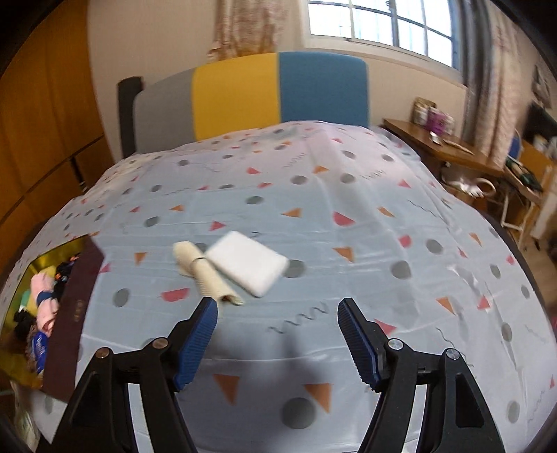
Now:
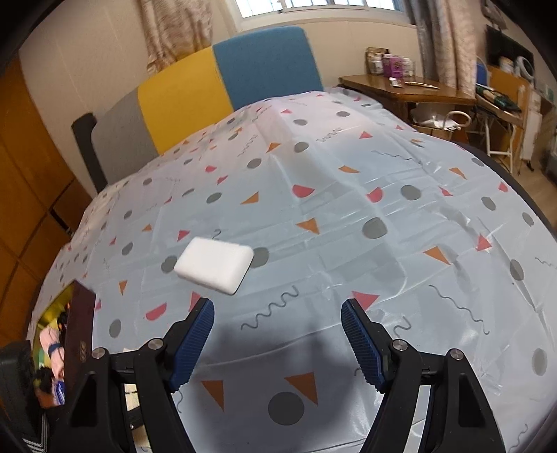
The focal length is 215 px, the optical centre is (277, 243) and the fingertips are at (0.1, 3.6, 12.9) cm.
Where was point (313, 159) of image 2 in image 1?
[356, 193]
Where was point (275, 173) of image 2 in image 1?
[318, 195]
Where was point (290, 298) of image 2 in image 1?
[319, 313]
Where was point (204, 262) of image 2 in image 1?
[238, 258]
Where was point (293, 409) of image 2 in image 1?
[305, 415]
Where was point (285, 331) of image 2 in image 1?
[310, 342]
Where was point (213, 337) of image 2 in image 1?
[235, 334]
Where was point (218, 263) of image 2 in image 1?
[252, 263]
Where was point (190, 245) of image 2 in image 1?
[225, 237]
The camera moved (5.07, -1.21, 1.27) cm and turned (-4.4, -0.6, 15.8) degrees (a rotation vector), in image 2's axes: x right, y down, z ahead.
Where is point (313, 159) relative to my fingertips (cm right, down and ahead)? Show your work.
Match in image 1: (356, 193)
Lens distortion: too large to triangulate
Estimated depth ≈ 31.6 cm
Right of the camera ≈ 5.6 cm
Down from the camera ≈ -13.1 cm
From the fingertips = (right, down, depth) - fingertips = (5.6, -13.1, 31.6) - (0.1, 3.6, 12.9) = (5.5, -16.7, 18.7) cm
Would closing now pinch that exact spot? no
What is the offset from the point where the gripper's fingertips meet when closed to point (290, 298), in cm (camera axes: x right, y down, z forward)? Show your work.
Match in image 1: (319, 313)
Lens distortion: too large to triangulate
Estimated depth ≈ 20.9 cm
Right of the camera ≈ 1.3 cm
Down from the camera ≈ 5.5 cm
From the fingertips = (right, down, depth) - fingertips = (1.3, 5.5, 20.9) - (0.1, 3.6, 12.9) = (1.2, 1.9, 8.0) cm
Would closing now pinch that exact spot? no
